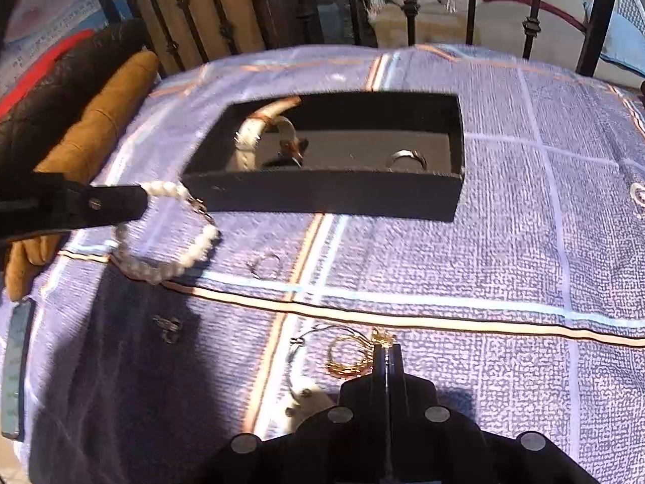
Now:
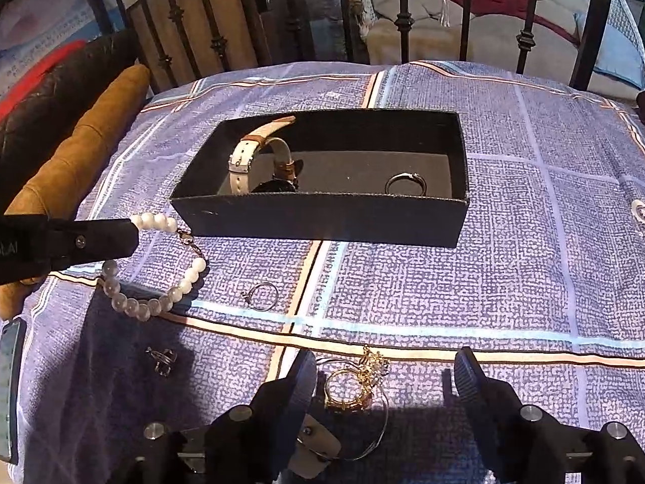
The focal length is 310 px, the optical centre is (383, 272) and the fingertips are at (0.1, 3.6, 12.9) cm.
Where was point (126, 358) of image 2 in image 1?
[135, 327]
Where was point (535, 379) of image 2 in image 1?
[526, 349]
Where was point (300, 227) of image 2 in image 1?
[304, 201]
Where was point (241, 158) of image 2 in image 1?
[248, 136]
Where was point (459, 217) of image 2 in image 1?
[455, 192]
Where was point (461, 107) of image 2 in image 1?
[463, 90]
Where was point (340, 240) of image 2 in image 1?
[342, 214]
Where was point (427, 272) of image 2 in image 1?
[425, 245]
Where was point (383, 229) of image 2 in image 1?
[382, 203]
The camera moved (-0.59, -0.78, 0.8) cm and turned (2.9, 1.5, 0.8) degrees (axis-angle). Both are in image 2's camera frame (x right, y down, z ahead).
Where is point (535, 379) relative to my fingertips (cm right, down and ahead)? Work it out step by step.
Same point in image 1: (526, 349)
Lens distortion: too large to triangulate
Depth ~ 14.1 cm
Right of the camera ~ 7.9 cm
Down from the camera ~ 5.6 cm
Offset = (right, down, depth) - fingertips = (7.9, 5.6, 14.1) - (0.1, 3.6, 12.9) = (7.8, 2.0, 1.2) cm
Would closing now pinch that exact spot? no
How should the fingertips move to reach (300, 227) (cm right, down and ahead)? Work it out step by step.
Same point in image 1: (304, 201)
Lens distortion: small
Corrected for the turn = (304, 201) rotated by (-2.9, -1.5, -0.8) degrees = (295, 218)
Shift in y = 218 - 227 = -9 px, too small to triangulate
Depth ~ 19.1 cm
Right of the camera ~ -5.3 cm
Down from the camera ~ -2.9 cm
Offset = (right, down, depth) - fingertips = (-5.3, -2.9, 19.1) - (0.1, 3.6, 12.9) = (-5.4, -6.5, 6.2) cm
Would closing now pinch that exact spot? no
